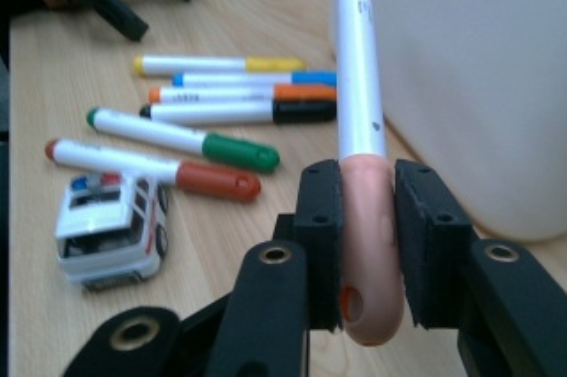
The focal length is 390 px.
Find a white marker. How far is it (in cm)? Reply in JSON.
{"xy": [360, 85], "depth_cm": 13.2}
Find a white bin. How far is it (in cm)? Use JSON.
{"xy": [527, 85], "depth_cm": 15.0}
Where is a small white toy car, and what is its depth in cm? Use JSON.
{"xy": [110, 222], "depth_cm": 16.3}
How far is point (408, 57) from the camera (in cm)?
21.8
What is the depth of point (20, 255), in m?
0.190
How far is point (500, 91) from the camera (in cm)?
16.3
